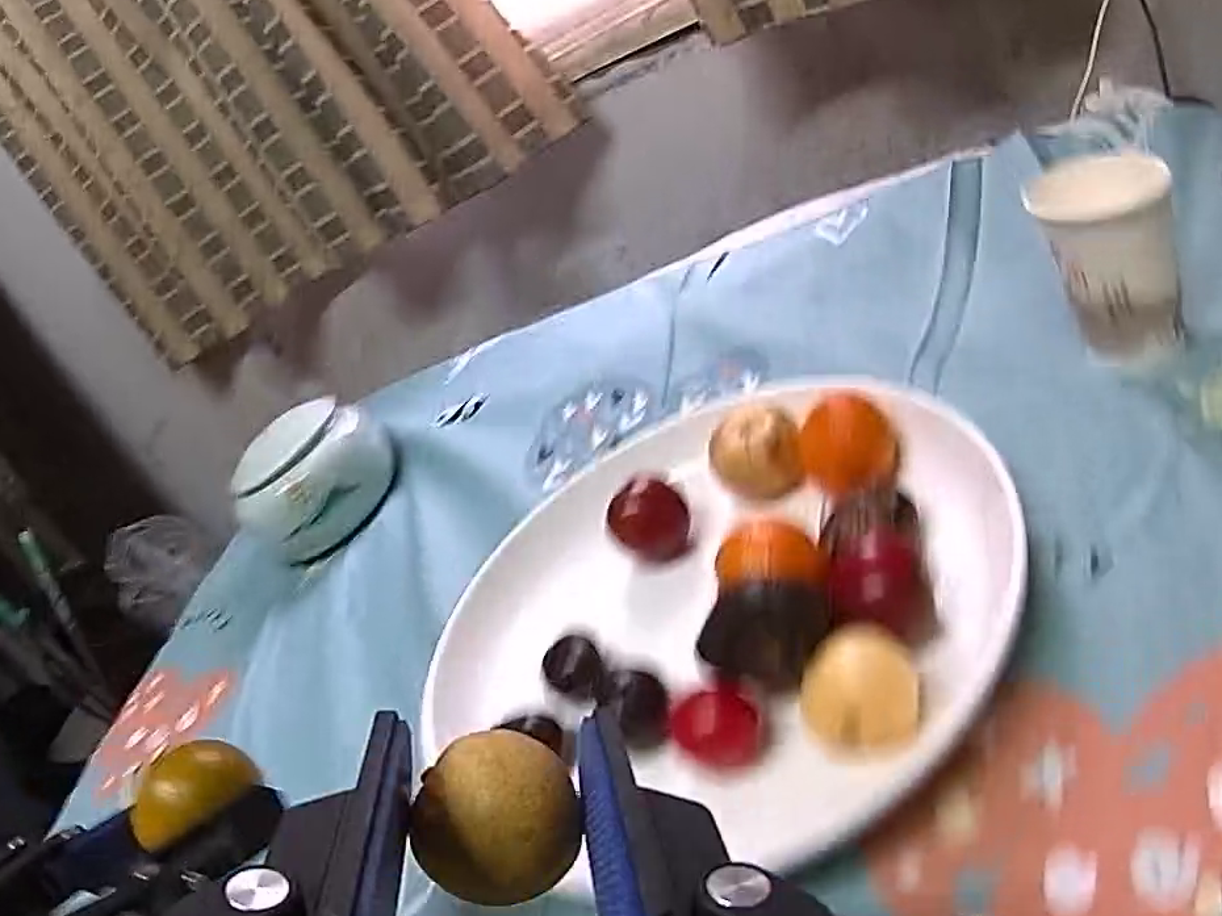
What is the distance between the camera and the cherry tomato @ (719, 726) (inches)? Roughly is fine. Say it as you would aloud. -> Ten inches.
